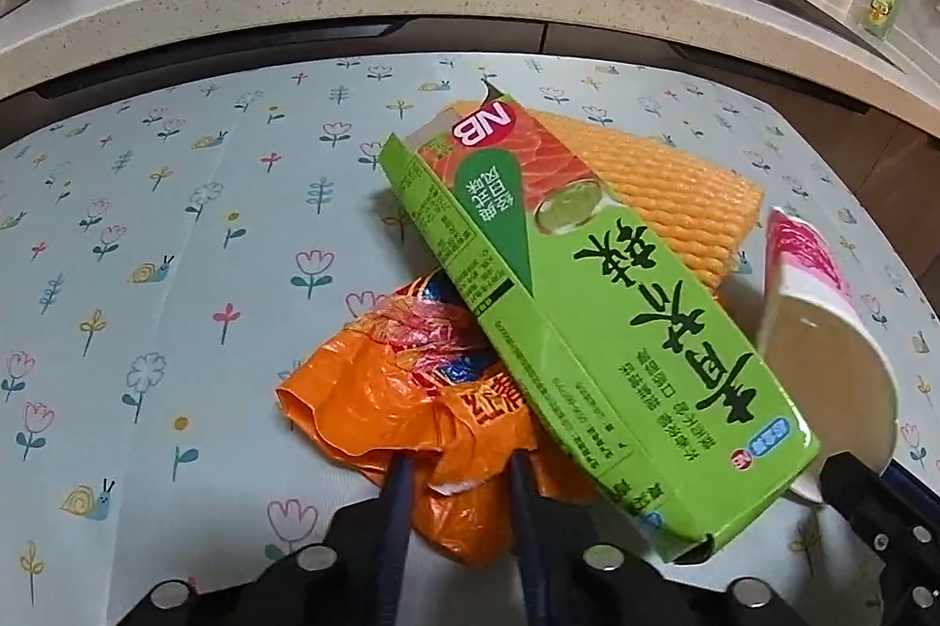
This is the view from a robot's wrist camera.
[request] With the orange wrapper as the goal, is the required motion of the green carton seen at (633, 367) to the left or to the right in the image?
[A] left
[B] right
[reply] A
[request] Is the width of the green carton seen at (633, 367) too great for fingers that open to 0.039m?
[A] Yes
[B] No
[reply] A
